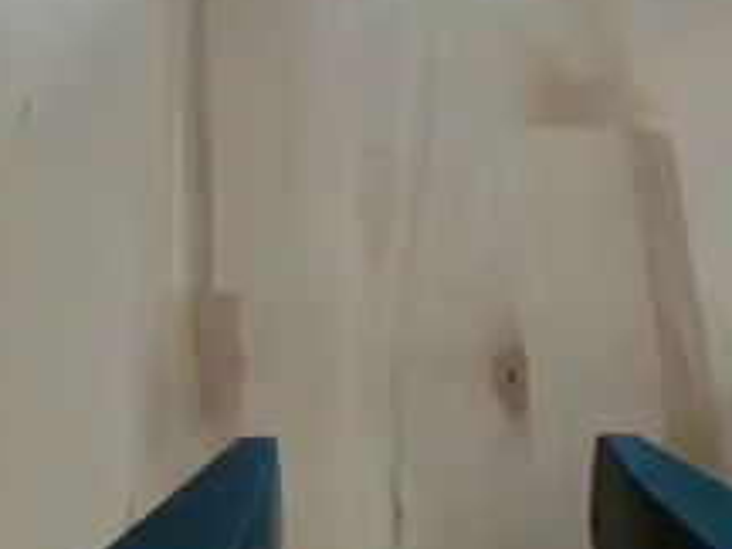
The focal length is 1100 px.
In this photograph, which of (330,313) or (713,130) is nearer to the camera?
(330,313)

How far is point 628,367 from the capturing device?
25.5 centimetres

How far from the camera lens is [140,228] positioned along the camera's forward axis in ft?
0.834

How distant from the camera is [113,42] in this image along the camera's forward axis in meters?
0.274

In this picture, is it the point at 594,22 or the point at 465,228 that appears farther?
the point at 594,22

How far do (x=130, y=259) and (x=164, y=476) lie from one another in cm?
5.1

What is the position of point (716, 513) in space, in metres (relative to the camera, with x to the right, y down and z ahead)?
(0.029, 0.020, 0.090)

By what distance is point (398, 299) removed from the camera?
10.04 inches

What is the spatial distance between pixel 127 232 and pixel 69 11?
63 millimetres

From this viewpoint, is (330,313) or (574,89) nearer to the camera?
(330,313)

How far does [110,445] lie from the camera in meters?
0.232

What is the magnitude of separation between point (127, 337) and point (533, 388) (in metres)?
0.092

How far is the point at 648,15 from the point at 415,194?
0.289ft

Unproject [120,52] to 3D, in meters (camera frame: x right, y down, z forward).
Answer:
(-0.061, -0.054, 0.274)

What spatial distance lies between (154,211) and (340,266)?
0.147 ft

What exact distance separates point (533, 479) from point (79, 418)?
3.89 inches

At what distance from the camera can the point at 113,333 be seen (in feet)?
0.796

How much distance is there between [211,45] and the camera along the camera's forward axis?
0.278m

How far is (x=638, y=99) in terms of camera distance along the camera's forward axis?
28.8 cm

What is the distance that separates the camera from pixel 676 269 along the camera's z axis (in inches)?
10.56

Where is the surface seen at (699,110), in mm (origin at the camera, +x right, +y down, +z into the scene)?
(86, -42, 289)
